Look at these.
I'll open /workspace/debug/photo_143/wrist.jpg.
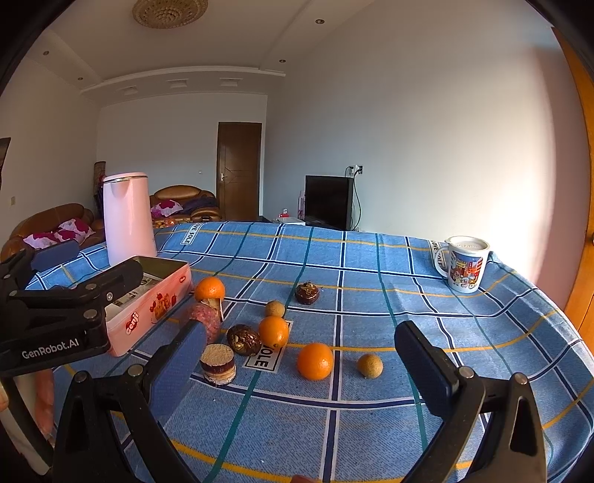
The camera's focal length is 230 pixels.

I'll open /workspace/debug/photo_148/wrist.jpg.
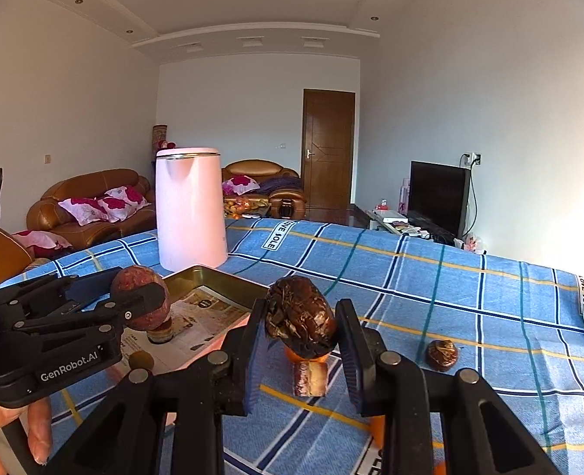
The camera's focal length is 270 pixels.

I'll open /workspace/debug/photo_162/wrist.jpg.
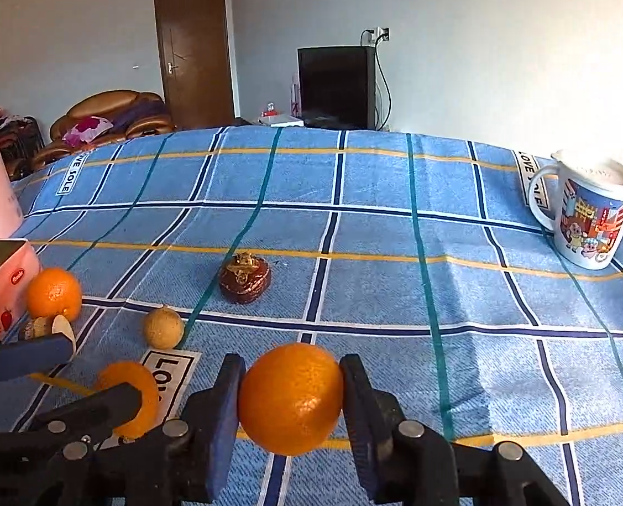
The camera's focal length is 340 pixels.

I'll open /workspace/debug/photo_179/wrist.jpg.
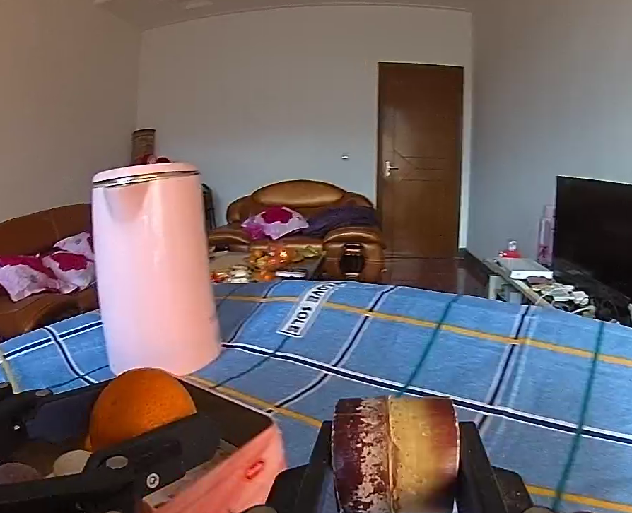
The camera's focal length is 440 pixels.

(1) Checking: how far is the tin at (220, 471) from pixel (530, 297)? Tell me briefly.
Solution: Close to 180.6cm.
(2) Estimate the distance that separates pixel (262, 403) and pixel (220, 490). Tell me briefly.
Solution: About 15.0cm.
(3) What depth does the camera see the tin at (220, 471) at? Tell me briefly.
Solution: Looks like 21.2cm.
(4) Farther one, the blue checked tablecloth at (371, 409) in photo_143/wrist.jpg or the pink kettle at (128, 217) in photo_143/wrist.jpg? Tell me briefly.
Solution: Farther: the pink kettle
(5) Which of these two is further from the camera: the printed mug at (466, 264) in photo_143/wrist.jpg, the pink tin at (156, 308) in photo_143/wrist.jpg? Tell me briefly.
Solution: I'd go with the printed mug.
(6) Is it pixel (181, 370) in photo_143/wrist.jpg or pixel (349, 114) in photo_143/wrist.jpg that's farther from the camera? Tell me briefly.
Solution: My answer is pixel (349, 114) in photo_143/wrist.jpg.
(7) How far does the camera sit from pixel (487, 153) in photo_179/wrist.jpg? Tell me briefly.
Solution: 366.2cm or so.
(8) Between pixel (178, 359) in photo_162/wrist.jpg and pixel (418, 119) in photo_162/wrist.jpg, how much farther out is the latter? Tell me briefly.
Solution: Roughly 124.7cm farther from the camera.
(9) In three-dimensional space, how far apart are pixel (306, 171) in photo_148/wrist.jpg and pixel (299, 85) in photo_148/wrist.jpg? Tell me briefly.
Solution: Best guess: 149.1cm.
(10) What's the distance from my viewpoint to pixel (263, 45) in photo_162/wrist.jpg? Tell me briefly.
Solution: Its depth is about 286.5cm.
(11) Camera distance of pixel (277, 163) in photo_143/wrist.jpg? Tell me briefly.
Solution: 360.8cm or so.
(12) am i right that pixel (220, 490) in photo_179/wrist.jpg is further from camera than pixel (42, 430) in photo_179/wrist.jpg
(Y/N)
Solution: Y
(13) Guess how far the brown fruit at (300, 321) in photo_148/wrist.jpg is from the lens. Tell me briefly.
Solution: About 9.6cm from the camera.
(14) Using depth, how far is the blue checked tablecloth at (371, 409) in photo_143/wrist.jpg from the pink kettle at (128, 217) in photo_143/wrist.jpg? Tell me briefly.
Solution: My estimate is 55.3cm.
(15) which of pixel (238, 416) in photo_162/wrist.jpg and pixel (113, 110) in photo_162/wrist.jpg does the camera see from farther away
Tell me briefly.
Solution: Pixel (113, 110) in photo_162/wrist.jpg lies farther out.
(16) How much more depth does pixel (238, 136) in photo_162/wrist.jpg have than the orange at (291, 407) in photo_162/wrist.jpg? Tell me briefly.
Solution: Estimated 30.0cm.
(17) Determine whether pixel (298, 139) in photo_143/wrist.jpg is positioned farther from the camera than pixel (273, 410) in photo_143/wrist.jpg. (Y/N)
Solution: Y
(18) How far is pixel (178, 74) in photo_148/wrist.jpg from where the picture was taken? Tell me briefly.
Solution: It's about 373.4cm away.
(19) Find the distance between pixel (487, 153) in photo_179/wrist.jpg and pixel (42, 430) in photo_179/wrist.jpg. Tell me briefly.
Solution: About 401.5cm, straight-line.
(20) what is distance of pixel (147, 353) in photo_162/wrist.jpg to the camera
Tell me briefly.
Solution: That's 18.7cm.
